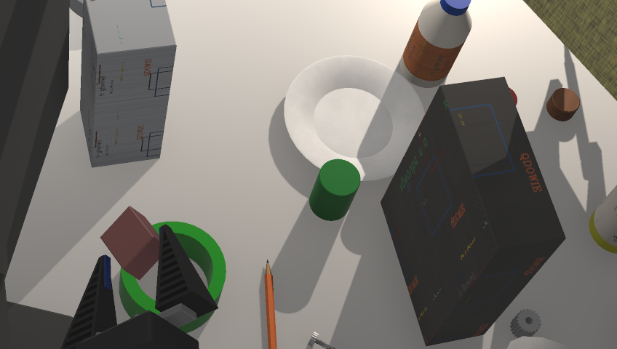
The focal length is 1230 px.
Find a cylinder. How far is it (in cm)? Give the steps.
Pixel: (334, 190)
Edges: (316, 181), (353, 198)
Apparent size = √((353 - 316)² + (198 - 181)²) = 41 px
Real size ≈ 4.1 cm
Depth = focal length · real size / apparent size = 1230 · 4.1 / 41 = 123.0 cm
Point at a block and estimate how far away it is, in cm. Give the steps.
Pixel: (133, 243)
Edges: (117, 261), (151, 224)
Apparent size = √((151 - 117)² + (261 - 224)²) = 50 px
Real size ≈ 3.7 cm
Depth = focal length · real size / apparent size = 1230 · 3.7 / 50 = 91.0 cm
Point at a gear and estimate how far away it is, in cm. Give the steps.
Pixel: (525, 323)
Edges: (514, 336), (535, 313)
Apparent size = √((535 - 514)² + (336 - 313)²) = 31 px
Real size ≈ 3.1 cm
Depth = focal length · real size / apparent size = 1230 · 3.1 / 31 = 123.0 cm
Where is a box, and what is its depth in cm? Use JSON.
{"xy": [469, 211], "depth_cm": 108.9}
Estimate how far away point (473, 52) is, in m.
1.43
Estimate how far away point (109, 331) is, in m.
0.85
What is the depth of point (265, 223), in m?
1.28
